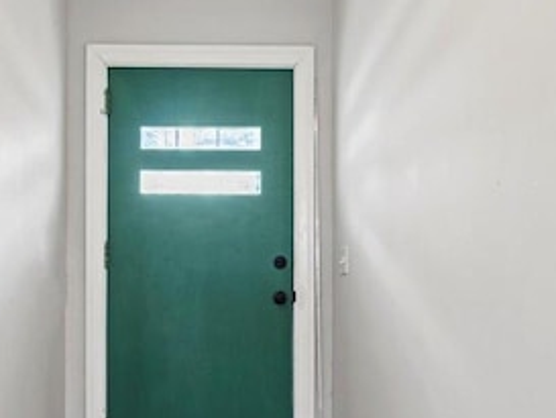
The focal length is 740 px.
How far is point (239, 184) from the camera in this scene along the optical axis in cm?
374

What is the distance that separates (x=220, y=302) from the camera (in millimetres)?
3658

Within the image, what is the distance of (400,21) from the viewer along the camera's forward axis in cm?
259

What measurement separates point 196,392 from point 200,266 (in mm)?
635

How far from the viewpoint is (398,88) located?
2596mm

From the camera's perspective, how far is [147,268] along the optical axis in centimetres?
364

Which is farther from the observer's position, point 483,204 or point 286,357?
point 286,357

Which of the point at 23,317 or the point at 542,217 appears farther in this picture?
the point at 23,317

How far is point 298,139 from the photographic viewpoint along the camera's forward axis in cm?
379

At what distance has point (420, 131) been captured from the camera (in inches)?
91.8

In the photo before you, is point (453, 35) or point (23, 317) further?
point (23, 317)

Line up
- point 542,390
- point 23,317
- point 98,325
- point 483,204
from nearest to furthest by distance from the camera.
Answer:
1. point 542,390
2. point 483,204
3. point 23,317
4. point 98,325

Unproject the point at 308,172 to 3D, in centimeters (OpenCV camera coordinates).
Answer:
(14, -17, 376)

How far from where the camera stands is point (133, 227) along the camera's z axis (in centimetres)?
366

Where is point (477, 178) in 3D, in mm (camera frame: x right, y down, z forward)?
(469, -66, 1840)

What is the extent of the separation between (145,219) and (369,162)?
123 cm

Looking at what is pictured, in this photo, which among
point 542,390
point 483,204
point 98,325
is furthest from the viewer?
point 98,325

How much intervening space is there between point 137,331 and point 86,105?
1.16 m

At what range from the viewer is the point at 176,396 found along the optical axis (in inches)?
141

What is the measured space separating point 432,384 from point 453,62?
2.87 ft

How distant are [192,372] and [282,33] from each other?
5.79 ft

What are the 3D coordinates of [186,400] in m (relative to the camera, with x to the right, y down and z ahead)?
(-0.46, 0.96, 3.59)

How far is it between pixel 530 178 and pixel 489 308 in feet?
1.08
